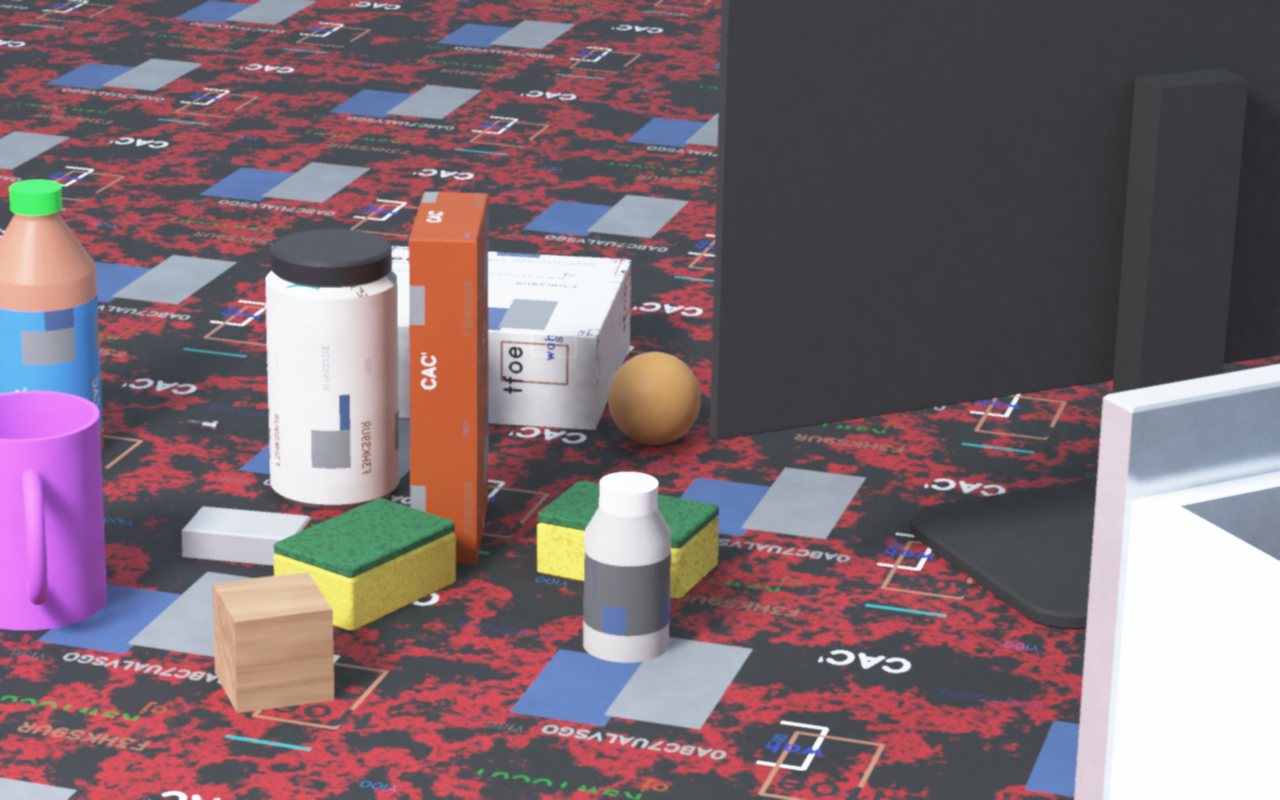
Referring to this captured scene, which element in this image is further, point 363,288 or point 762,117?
point 363,288

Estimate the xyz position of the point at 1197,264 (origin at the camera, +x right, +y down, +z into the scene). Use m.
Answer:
(0.302, -0.074, 1.738)

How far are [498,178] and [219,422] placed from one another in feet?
1.888

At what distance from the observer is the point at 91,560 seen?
1.701m

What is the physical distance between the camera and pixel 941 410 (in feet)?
6.672

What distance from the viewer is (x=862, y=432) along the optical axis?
1994 mm

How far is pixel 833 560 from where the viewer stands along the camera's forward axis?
180.0 cm

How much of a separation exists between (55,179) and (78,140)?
0.114 m

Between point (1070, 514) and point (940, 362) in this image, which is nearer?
point (940, 362)

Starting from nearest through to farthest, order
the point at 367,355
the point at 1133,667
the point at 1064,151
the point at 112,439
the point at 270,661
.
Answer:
the point at 1133,667 < the point at 270,661 < the point at 1064,151 < the point at 367,355 < the point at 112,439

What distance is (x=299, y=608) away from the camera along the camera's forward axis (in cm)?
160.1

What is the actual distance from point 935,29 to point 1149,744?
897mm

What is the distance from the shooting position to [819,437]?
1984mm

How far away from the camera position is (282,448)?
1850mm

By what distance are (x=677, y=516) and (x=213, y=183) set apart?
0.838 m

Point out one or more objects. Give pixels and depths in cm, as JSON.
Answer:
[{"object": "bottle", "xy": [47, 301], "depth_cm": 187.8}, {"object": "box", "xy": [450, 363], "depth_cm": 174.4}]

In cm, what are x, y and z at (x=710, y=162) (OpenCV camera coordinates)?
(5.6, -19.0, 256.7)

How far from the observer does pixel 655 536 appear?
1651 mm
